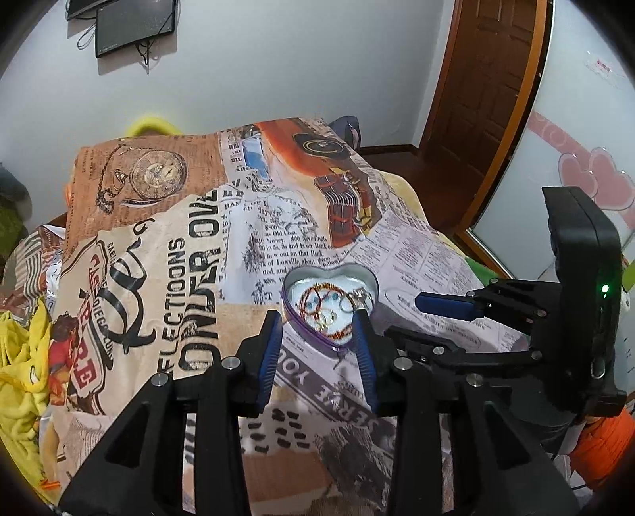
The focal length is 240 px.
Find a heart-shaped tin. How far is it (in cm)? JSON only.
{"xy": [320, 300], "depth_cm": 24.3}
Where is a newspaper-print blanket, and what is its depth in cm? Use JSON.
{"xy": [173, 287], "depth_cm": 24.0}
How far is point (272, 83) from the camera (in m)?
1.070
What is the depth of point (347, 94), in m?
1.329
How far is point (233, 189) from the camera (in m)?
0.343
